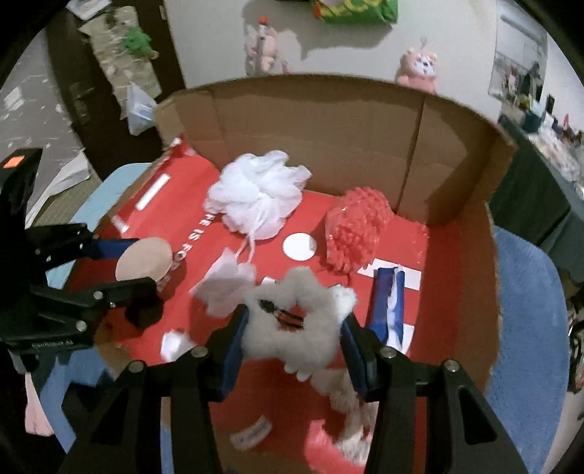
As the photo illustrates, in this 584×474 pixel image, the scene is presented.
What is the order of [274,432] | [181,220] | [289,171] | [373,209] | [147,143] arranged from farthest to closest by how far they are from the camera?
[147,143] → [181,220] → [289,171] → [373,209] → [274,432]

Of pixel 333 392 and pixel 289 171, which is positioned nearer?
pixel 333 392

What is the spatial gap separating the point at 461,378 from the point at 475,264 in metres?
0.12

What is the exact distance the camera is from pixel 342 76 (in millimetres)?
133

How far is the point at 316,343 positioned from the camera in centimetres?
9.1

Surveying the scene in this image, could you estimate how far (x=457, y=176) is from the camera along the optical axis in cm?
15.2

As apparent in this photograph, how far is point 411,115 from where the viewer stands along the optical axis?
0.14 metres

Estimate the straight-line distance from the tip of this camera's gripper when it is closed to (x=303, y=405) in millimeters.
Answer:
75

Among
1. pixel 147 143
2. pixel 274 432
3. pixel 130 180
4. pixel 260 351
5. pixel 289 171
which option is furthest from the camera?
pixel 147 143

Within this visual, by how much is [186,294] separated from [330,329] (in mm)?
154

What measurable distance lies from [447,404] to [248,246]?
20.1 cm

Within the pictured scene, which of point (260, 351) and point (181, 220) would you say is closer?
point (260, 351)

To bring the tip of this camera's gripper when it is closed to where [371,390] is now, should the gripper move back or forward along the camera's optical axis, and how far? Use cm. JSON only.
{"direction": "back", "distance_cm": 6.8}

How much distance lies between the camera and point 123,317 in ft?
0.59

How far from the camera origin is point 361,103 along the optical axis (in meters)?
0.15

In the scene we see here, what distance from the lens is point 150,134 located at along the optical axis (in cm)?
102.2

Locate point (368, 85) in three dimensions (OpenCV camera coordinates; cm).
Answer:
(5.9, -13.1, 13.1)

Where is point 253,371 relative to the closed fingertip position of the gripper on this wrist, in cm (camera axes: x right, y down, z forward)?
(-3.1, 5.4, 2.4)

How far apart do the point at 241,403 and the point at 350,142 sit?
23.8 centimetres

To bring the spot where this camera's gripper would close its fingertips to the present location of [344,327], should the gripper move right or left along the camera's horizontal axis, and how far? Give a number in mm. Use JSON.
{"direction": "right", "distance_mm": 22}

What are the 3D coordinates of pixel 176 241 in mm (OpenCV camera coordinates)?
(-134, -13, 233)

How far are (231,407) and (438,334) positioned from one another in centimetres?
16.8

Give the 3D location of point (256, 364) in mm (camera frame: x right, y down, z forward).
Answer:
(-28, 86, 156)

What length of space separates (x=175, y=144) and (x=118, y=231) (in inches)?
4.98

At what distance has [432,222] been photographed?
0.20m

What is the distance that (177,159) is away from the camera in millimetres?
253

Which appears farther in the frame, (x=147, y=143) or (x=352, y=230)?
(x=147, y=143)
